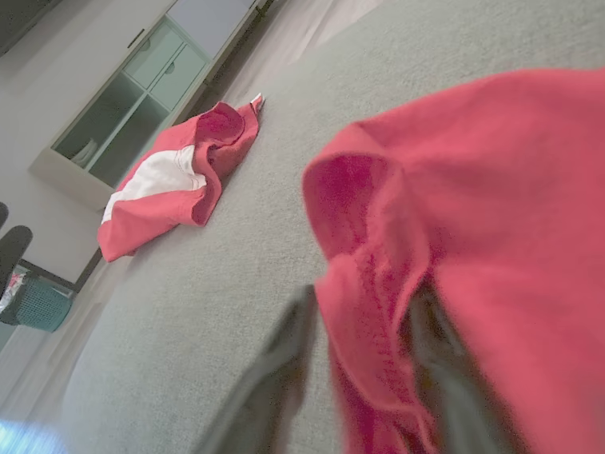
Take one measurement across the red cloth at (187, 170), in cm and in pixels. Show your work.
True span ≈ 18.5 cm
Edges: (123, 255), (234, 110)
Apparent span = √((234 - 123)² + (255 - 110)²) = 183 px
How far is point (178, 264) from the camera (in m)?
0.319
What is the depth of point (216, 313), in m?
0.240
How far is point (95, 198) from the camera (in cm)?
195.9
